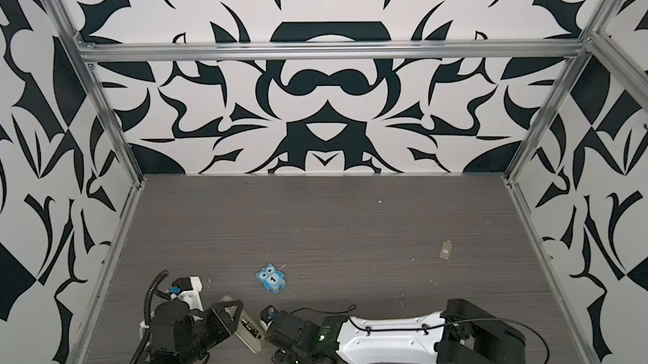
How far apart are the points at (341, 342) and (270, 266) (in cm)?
42.8
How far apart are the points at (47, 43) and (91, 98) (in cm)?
16.5
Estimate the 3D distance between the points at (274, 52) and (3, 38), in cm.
52.7
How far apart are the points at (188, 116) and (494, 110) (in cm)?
85.1
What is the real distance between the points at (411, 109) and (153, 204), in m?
0.811
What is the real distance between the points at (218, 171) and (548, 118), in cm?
97.1
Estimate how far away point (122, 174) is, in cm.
122.7
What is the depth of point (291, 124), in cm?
112.8
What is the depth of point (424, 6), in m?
0.888
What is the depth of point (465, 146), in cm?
119.5
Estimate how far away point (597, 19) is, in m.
0.885
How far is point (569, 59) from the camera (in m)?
0.965
